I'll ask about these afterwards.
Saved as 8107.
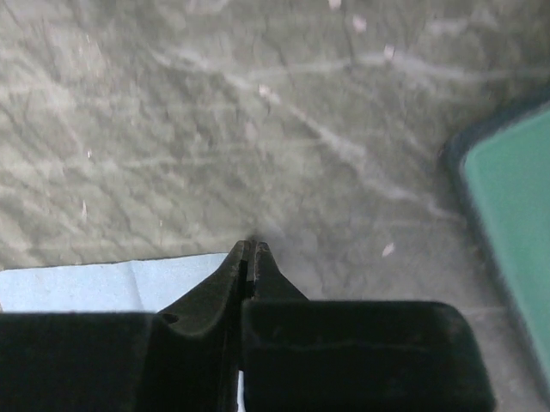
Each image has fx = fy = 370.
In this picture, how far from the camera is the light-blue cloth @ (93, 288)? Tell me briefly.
Somewhere near 0.162 m.
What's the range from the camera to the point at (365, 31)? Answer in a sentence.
The point at (365, 31) sits about 0.120 m away.
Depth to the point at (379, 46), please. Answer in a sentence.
I'd say 0.122 m.
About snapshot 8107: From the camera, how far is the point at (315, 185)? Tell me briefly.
Approximately 0.141 m.
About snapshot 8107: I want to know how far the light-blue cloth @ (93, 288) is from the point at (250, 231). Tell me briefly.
Best guess: 0.076 m.
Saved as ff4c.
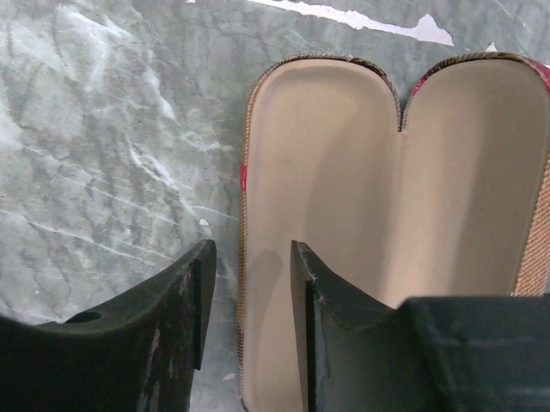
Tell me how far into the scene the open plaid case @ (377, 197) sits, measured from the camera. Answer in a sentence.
I'd say 0.156 m.
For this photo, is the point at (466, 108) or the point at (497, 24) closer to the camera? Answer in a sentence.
The point at (466, 108) sits closer.
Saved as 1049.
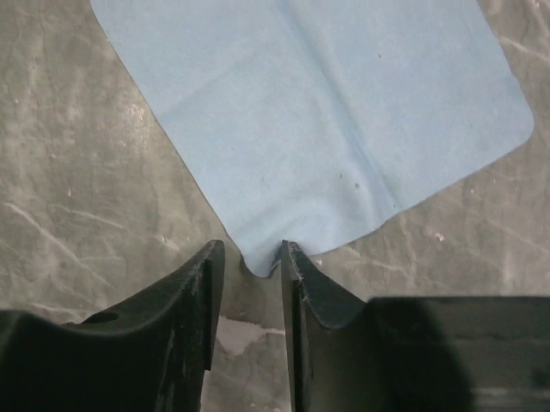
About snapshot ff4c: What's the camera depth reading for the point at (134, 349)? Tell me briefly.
About 0.062 m.
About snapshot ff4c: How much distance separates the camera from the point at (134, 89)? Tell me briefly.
Estimated at 0.127 m.
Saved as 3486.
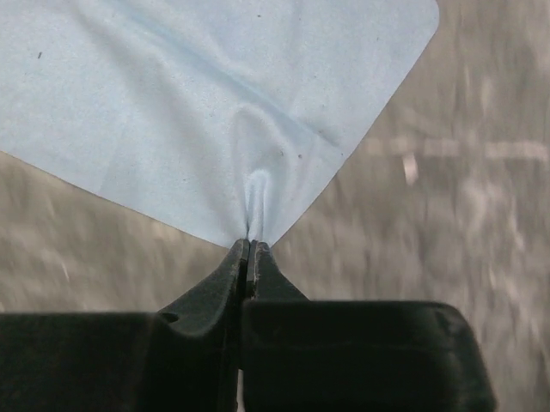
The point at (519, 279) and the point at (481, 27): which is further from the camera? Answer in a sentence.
That's the point at (519, 279).
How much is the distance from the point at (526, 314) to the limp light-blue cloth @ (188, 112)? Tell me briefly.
Approximately 0.182 m.
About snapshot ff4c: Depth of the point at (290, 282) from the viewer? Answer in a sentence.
The depth is 0.160 m.
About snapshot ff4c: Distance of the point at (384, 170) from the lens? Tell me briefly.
Around 0.152 m.
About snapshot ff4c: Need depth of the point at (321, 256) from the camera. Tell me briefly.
Roughly 0.164 m.
